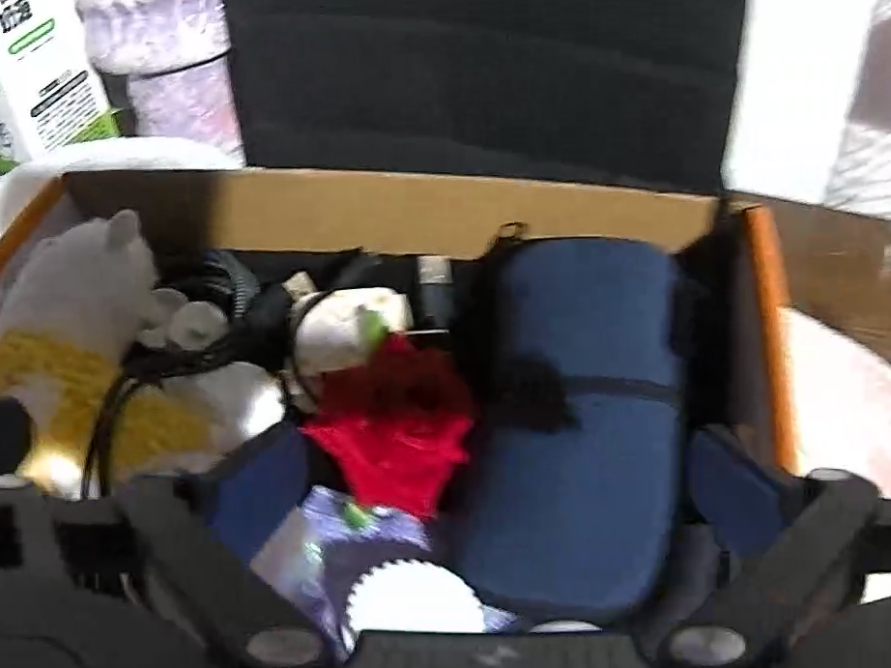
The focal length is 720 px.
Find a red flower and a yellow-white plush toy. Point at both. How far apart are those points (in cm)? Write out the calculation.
Red flower: at (392, 421), depth ≈ 21.5 cm
Yellow-white plush toy: at (75, 307), depth ≈ 22.7 cm
Offset across the image ≈ 12.5 cm
Depth offset = 22.7 - 21.5 = 1.2 cm
Straight-line distance = sqrt(offset across the image^2 + depth offset^2) = sqrt(12.5^2 + 1.2^2) = 12.6 cm
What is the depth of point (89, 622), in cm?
5.3
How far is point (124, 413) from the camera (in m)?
0.211
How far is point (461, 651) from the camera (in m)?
0.056
